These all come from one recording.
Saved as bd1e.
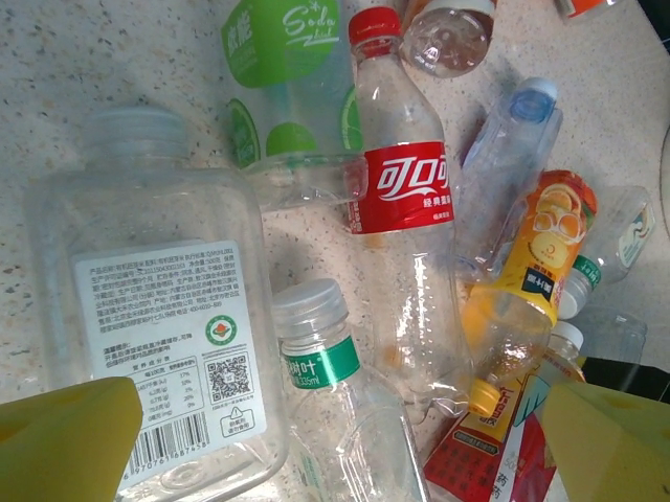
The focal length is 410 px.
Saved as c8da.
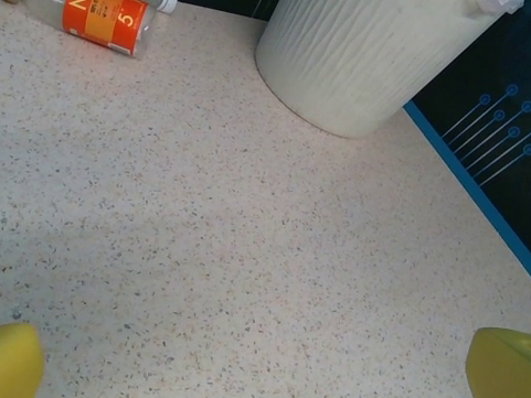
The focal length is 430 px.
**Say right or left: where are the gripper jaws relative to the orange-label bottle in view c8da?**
right

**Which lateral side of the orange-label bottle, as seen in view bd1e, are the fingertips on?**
left

